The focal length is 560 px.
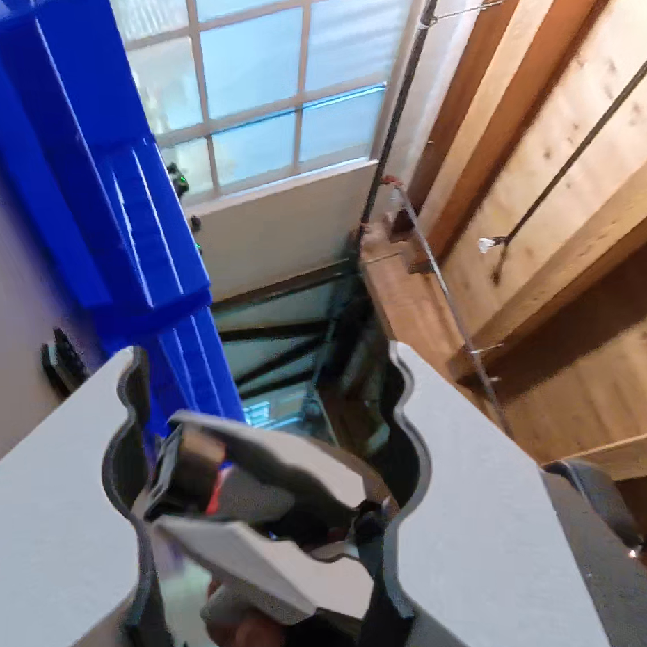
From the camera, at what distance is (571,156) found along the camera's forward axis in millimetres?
3661

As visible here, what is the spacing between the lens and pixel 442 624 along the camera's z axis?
6.5cm

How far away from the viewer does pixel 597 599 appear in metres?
0.070

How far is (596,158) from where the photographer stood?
3.654 meters

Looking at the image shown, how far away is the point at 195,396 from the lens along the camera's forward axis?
65.1 cm

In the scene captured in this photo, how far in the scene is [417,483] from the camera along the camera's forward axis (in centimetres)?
9.1

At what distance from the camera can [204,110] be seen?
3989 millimetres

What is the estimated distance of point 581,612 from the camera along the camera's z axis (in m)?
0.068
